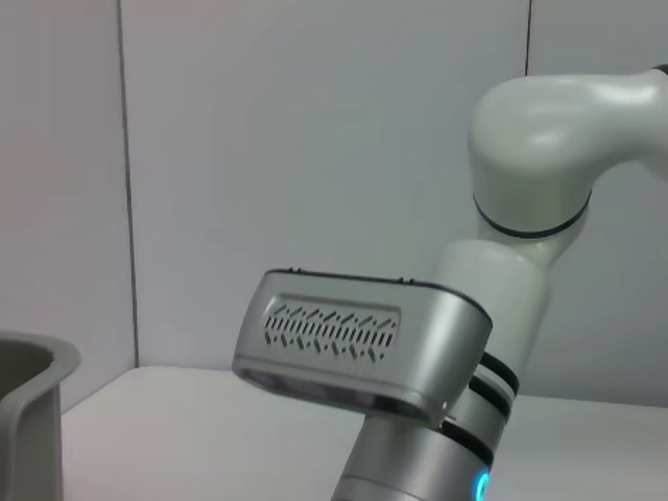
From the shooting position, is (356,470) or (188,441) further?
(188,441)

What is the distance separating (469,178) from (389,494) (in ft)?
1.642

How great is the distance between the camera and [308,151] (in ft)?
2.709

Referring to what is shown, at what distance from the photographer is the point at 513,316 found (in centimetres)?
39.5

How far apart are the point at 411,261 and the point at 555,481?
0.868 feet

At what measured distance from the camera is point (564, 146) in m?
0.389

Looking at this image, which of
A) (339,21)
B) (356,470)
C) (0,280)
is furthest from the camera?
(339,21)

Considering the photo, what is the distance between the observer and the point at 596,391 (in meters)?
0.823

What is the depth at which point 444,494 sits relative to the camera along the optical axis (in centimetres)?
34.6

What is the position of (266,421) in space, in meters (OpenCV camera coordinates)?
(-0.060, 0.152, 0.762)

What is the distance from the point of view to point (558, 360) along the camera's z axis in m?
0.824

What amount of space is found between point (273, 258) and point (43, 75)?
270mm

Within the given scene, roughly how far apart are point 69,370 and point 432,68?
544 mm

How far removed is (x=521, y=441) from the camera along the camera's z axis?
71.9 cm

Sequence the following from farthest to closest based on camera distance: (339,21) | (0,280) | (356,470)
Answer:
(339,21) > (0,280) > (356,470)

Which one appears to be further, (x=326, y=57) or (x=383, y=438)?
(x=326, y=57)

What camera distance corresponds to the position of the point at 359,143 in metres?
0.815

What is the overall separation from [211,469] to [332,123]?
13.30 inches

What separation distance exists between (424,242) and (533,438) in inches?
8.37

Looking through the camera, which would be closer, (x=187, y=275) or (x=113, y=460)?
(x=113, y=460)

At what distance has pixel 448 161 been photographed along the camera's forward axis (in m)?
0.804

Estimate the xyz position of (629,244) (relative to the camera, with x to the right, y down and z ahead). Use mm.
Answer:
(272, -5, 786)

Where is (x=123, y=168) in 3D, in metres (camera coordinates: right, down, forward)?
(-0.204, -0.080, 0.852)
